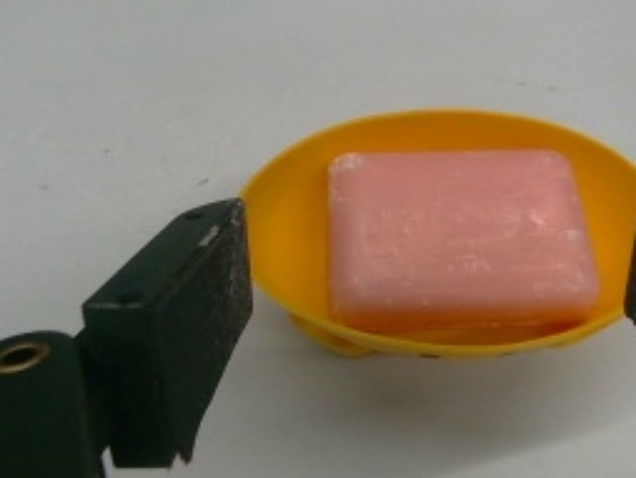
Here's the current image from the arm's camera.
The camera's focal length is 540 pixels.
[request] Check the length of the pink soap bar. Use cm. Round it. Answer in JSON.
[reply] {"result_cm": 7}
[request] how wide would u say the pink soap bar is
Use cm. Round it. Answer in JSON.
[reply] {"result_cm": 5}
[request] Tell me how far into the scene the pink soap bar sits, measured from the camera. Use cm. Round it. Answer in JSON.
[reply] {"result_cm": 15}
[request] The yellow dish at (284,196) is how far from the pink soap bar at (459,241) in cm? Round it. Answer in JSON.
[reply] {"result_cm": 6}
